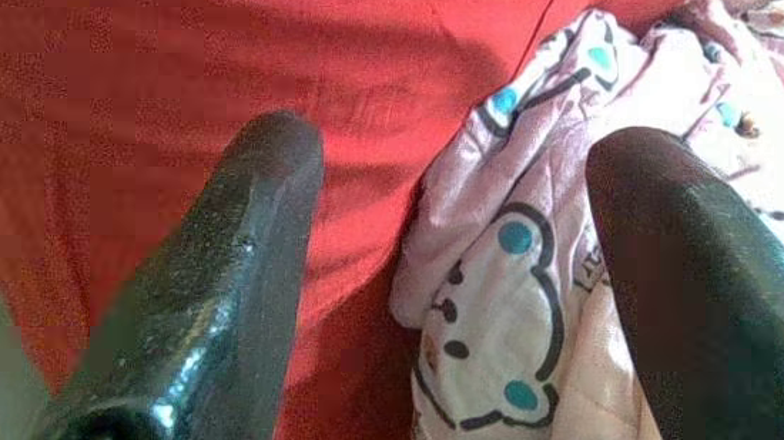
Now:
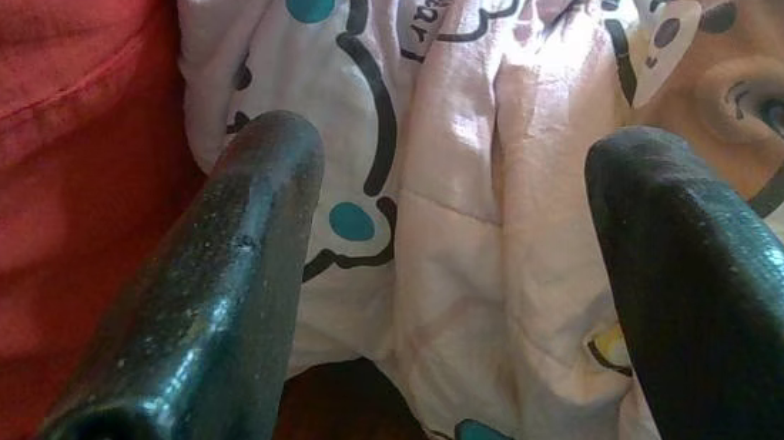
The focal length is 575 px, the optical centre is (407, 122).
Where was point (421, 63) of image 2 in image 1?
[588, 294]
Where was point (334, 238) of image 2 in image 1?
[505, 403]
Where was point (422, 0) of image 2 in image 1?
[591, 247]
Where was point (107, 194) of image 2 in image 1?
[346, 340]
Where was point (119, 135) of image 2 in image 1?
[364, 303]
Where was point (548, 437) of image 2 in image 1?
out of view
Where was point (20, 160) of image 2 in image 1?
[319, 323]
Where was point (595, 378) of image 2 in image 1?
out of view
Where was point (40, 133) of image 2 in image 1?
[335, 308]
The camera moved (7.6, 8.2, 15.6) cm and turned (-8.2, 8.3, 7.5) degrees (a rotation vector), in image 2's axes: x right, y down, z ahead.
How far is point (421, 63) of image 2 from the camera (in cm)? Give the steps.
Same point in image 1: (588, 294)
Lens distortion: small
Without the rotation = (588, 294) rotated by (8.2, -8.3, -7.5) degrees = (510, 185)
Shift in y = 185 - 63 = 122 px
Pixels from centre = 185 - 122 = 63 px
Depth = (focal length * move down - pixels from centre * move ahead) / shift = (575 * 8.2 - 63 * 15.6) / 122 = (4715 - 982.8) / 122 = 3732.2 / 122 = 30.6 cm
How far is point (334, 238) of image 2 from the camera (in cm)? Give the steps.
Same point in image 1: (505, 403)
Lens distortion: small
Without the rotation = (505, 403) rotated by (8.2, -8.3, -7.5) degrees = (446, 295)
Shift in x = 446 - 334 = 112 px
Pixels from centre = 446 - 407 = 39 px
Depth = (focal length * move right - pixels from centre * move ahead) / shift = (575 * 7.6 - 39 * 15.6) / 112 = (4370 - 608.4) / 112 = 3761.6 / 112 = 33.6 cm
